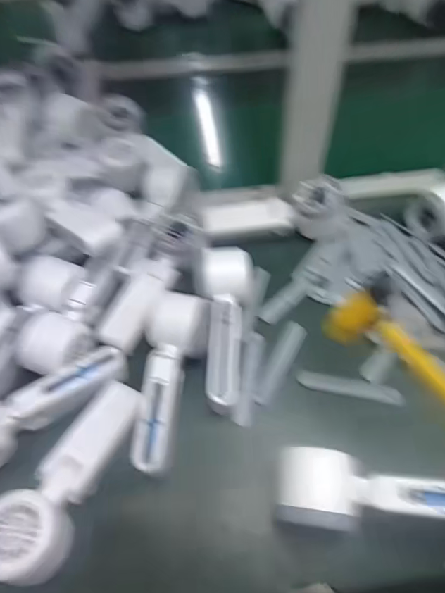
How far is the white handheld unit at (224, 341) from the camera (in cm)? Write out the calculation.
Edges: (224, 248), (224, 414)
True span ≈ 16.6 cm
Span in the image = 414 − 248 = 166 px
Focal length ≈ 420 px
Distance from the camera = focal length × true span / span in the image = 420 × 16.6 / 166 = 42.0 cm
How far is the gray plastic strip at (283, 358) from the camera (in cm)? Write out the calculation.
Edges: (298, 324), (258, 404)
True span ≈ 8.9 cm
Span in the image = √((298 − 258)² + (404 − 324)²) = 89 px
Distance from the camera = focal length × true span / span in the image = 420 × 8.9 / 89 = 42.0 cm
